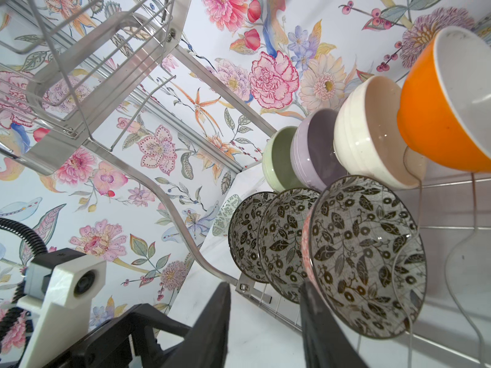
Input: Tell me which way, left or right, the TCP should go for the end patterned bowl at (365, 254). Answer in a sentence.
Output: Aligning the TCP with the end patterned bowl at (365, 254) requires a shift to the right.
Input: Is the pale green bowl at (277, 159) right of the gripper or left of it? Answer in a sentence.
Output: The pale green bowl at (277, 159) lies to the gripper's right.
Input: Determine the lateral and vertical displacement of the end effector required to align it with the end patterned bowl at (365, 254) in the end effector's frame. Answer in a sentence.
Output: It's 10.3 centimetres to the right and 7.1 centimetres down in the gripper's frame.
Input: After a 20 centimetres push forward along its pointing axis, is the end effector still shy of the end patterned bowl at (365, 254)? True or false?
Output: false
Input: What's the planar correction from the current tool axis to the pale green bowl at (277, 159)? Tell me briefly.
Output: You'd move 2.4 centimetres to the right and 3.4 centimetres down.
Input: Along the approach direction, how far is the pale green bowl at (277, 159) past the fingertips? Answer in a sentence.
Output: The gripper's remaining advance to be level with the pale green bowl at (277, 159) is 22.4 centimetres.
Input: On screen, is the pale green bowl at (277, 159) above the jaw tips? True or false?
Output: True.
